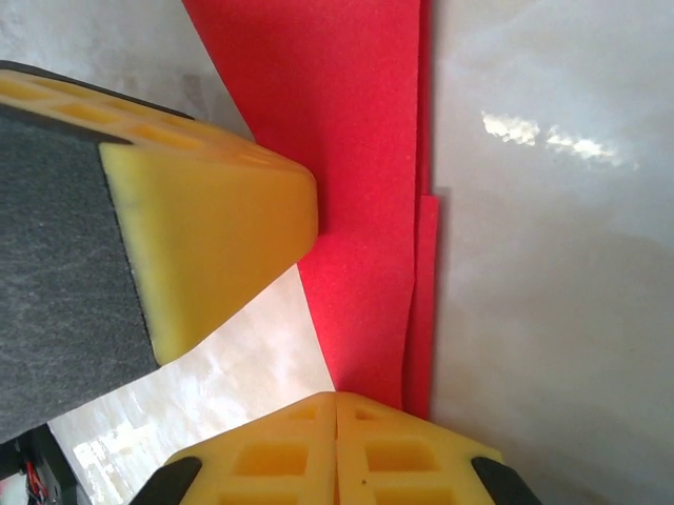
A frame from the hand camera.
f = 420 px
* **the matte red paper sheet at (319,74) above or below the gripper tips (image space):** Above
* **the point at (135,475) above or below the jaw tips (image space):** Below
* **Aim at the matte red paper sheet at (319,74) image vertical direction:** Up
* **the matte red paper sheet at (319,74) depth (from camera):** 8cm
